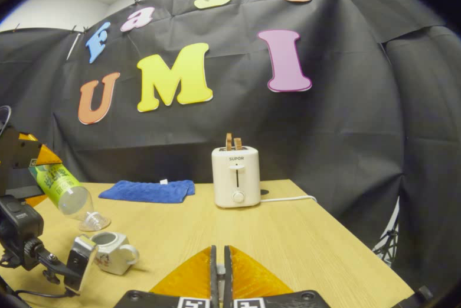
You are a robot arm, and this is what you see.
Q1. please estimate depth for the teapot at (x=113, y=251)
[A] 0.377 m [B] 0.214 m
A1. B

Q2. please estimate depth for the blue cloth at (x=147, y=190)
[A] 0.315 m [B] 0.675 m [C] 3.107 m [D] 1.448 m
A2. B

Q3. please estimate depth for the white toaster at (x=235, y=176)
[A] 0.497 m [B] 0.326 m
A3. A

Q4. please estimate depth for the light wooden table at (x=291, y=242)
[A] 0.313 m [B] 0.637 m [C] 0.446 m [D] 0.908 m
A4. A

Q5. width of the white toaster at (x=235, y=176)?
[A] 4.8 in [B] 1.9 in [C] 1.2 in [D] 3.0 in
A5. A

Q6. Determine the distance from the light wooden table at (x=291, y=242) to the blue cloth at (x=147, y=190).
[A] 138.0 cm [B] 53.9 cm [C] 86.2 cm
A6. B

